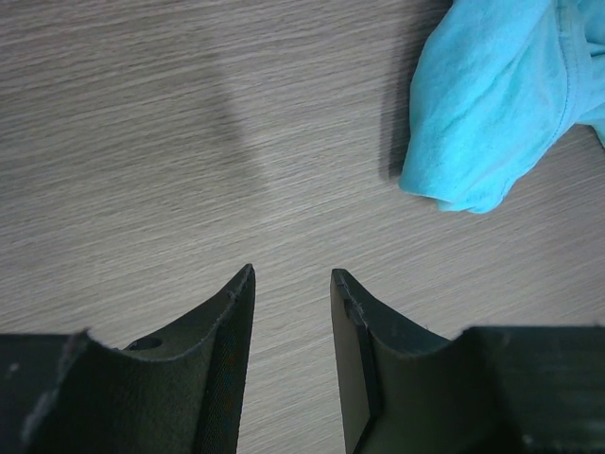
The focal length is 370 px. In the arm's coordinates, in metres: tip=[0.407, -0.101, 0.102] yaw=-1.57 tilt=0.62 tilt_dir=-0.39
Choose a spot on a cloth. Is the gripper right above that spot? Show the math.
Cloth: at (509, 73)
Spot straight below the gripper: (258, 216)
Offset right in the image ≈ 0.126 m
Offset up in the image ≈ 0.083 m
Image right, in the arm's axes = (cos(yaw), sin(yaw)) = (cos(-1.57), sin(-1.57)) = (0.001, -1.000)
Image up, in the arm's axes = (-sin(yaw), cos(yaw)) = (1.000, 0.001)
Move = offset right · image right + offset up · image up = 0.126 · (0.001, -1.000) + 0.083 · (1.000, 0.001) = (0.083, -0.126) m
Target = tip + move = (0.407, -0.101) + (0.083, -0.126) = (0.490, -0.227) m
Length of the move = √(0.083² + (-0.126)²) = 0.151 m
Lined up (within 0.02 m)? 0.151 ≥ 0.02, so no
